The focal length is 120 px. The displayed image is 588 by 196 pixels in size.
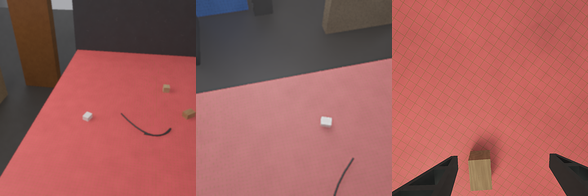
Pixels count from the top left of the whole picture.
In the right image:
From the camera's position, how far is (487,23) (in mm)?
165

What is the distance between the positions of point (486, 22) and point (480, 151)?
180 millimetres

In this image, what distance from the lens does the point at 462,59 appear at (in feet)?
0.554

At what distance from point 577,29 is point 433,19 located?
19.5 centimetres

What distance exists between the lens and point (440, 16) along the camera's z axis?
163 mm

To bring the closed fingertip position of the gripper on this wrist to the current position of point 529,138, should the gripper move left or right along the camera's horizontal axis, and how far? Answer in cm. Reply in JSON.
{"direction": "right", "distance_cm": 4.8}

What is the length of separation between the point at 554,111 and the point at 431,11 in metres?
0.217

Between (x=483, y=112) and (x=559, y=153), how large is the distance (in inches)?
5.13

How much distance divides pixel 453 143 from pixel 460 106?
0.182 feet

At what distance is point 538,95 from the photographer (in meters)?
0.176

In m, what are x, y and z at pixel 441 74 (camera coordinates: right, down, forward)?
(-0.067, -0.032, 0.170)

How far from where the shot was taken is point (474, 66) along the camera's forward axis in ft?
0.558

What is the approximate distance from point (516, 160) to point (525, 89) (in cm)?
10.7

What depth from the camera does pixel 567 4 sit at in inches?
6.50

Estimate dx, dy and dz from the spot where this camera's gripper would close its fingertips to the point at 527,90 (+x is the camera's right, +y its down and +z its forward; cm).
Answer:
(4.3, -5.4, 9.0)

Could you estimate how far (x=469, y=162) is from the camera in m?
0.159

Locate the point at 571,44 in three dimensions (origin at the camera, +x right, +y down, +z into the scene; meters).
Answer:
(0.113, -0.074, 0.170)

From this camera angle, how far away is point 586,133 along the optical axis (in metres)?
0.183

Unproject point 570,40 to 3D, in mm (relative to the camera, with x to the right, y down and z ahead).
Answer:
(111, -79, 170)

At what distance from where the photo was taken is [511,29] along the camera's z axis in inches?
6.56

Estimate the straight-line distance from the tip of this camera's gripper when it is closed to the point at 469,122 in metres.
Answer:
0.101
